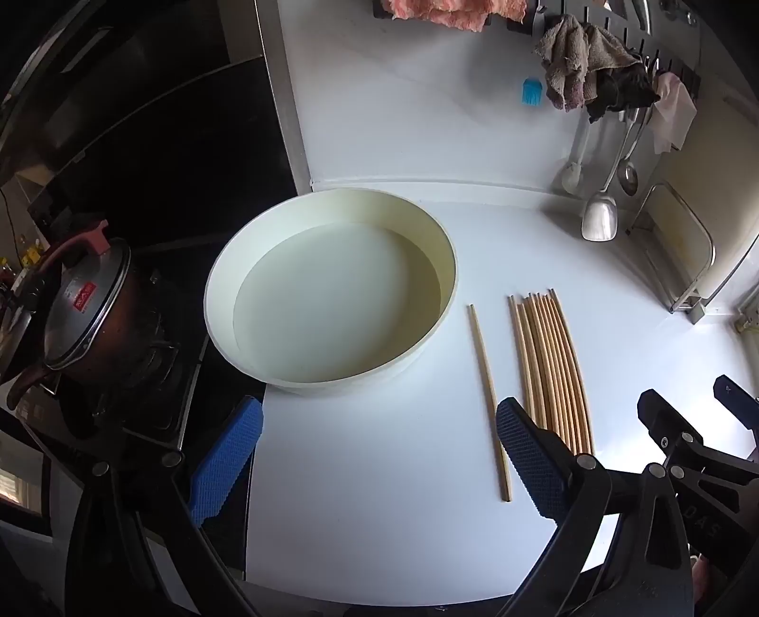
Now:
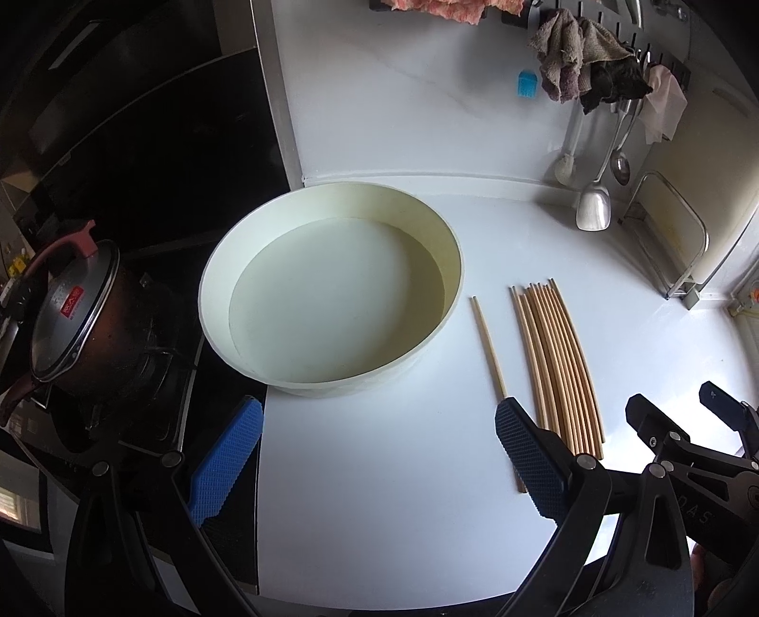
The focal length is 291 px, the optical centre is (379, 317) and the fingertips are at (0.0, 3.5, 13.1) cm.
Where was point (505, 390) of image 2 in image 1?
[495, 396]
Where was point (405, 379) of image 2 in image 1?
[397, 381]
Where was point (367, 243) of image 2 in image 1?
[368, 248]
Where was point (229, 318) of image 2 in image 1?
[233, 317]
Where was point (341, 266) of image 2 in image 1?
[342, 269]
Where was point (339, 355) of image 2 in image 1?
[336, 357]
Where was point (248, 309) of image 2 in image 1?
[251, 309]
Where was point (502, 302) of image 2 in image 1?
[499, 311]
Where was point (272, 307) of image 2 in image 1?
[274, 307]
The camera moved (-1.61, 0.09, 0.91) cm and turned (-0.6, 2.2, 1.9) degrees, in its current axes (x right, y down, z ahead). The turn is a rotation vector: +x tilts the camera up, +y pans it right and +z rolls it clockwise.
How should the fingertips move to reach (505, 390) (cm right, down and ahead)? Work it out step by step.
Match in image 1: (495, 396)
Lens distortion: small
With the camera's turn undone = (495, 396) rotated by (0.6, -2.2, -1.9) degrees = (484, 388)
Shift in x = 484 - 505 = -21 px
Pixels from centre = 484 - 379 = 105 px
Depth = (focal length * move right - pixels from centre * move ahead) / shift = (291 * (-1.61) - 105 * 0.91) / (-21) = (-468.51 - 95.55) / (-21) = -564.06 / (-21) = 26.9 cm
Right of the camera ~ 12.8 cm
Down from the camera ~ 7.4 cm
From the fingertips = (right, down, depth) - fingertips = (12.8, 7.4, 26.9) - (0.0, 3.5, 13.1) = (12.8, 3.9, 13.8) cm
Between the fingers? no
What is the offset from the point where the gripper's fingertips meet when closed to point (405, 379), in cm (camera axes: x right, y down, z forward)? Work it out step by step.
Match in image 1: (397, 381)
Lens distortion: small
With the camera's turn undone = (397, 381) rotated by (0.6, -2.2, -1.9) degrees = (388, 377)
Shift in x = 388 - 405 = -17 px
Pixels from centre = 388 - 379 = 9 px
Depth = (focal length * move right - pixels from centre * move ahead) / shift = (291 * (-1.61) - 9 * 0.91) / (-17) = (-468.51 - 8.19) / (-17) = -476.7 / (-17) = 28.0 cm
Right of the camera = (x - centre x) * depth / focal length = (405 - 379) * 28.0 / 291 = 2.5 cm
Down from the camera = (y - centre y) * depth / focal length = (379 - 317) * 28.0 / 291 = 6.0 cm
From the fingertips = (right, down, depth) - fingertips = (2.5, 6.0, 28.0) - (0.0, 3.5, 13.1) = (2.5, 2.5, 14.9) cm
Between the fingers? no
